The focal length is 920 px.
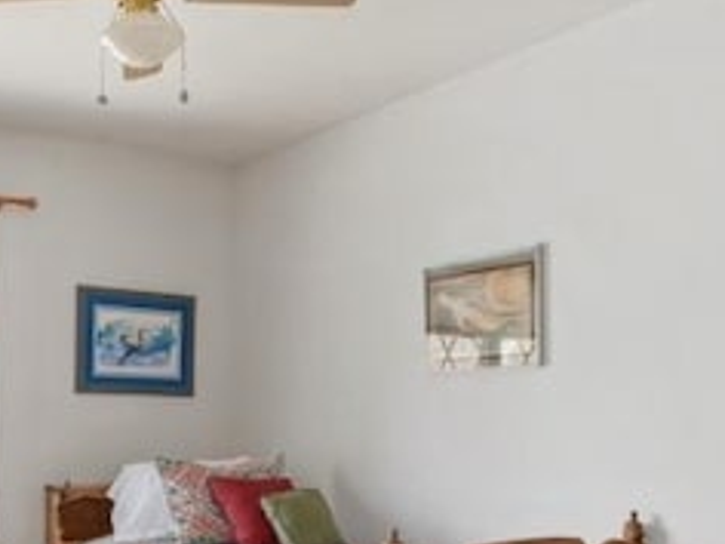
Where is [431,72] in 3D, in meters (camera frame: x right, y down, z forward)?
(0.23, -0.75, 3.87)

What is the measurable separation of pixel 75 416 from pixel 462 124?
2.14 metres

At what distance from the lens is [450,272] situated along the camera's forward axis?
3.81 m

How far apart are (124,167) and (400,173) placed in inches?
55.2

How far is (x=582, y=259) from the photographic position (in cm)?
341

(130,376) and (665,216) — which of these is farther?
(130,376)

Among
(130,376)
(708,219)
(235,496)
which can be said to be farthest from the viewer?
(130,376)

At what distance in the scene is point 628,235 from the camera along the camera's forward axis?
130 inches

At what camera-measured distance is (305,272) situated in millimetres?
4515

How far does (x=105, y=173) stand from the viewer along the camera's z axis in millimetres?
4489

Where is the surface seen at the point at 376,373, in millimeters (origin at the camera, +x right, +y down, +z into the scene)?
(43, 451, 4083)

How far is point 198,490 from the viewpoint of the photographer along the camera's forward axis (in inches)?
151

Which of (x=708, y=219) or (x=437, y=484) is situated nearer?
(x=708, y=219)

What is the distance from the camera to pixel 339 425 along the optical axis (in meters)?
4.22

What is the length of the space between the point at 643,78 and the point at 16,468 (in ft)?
9.59

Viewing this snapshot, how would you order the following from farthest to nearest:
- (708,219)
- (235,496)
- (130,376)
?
(130,376) → (235,496) → (708,219)

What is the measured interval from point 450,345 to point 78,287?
70.2 inches

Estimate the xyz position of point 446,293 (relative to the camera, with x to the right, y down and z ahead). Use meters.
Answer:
(0.31, 0.10, 3.81)

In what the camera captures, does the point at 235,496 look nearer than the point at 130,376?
Yes

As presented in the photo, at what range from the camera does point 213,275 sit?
4.86 meters

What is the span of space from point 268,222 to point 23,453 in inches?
66.9

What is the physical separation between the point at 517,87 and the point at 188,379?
6.86ft

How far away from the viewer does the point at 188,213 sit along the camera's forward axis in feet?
15.8
